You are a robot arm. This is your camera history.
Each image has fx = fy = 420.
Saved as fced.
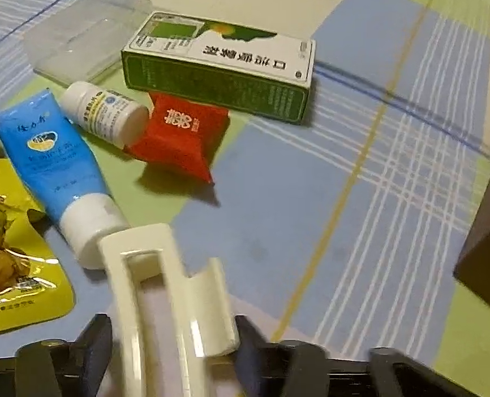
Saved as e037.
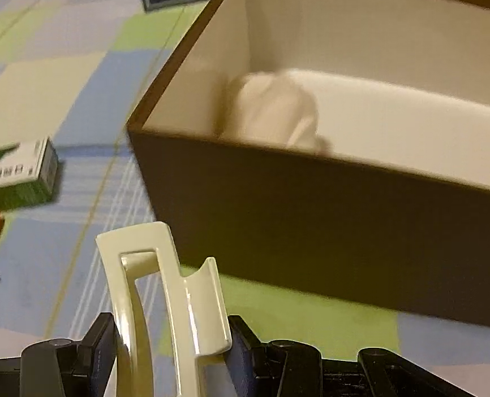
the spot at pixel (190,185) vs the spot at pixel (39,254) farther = The spot at pixel (39,254).
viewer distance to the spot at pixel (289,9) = 36.8 cm.
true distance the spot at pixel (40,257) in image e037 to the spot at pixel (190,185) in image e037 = 15.5 cm.
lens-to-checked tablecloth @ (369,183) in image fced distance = 23.0 cm.
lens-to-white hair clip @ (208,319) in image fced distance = 13.0 cm.
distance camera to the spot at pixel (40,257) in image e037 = 28.8 cm.
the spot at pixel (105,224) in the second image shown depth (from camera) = 30.7 cm.
